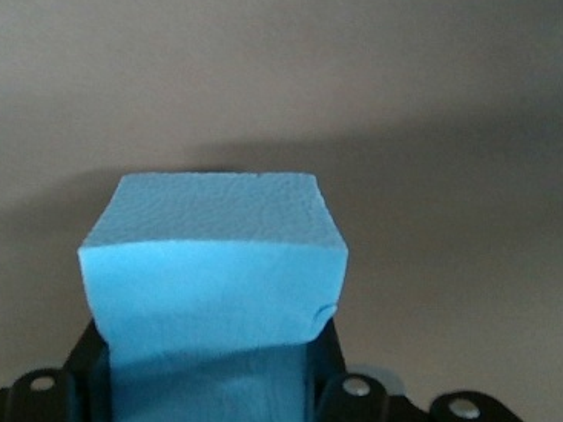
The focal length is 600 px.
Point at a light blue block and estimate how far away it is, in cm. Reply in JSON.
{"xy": [214, 272], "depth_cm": 13.3}
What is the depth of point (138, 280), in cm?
13.2
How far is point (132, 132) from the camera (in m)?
0.218
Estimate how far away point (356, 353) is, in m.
0.257
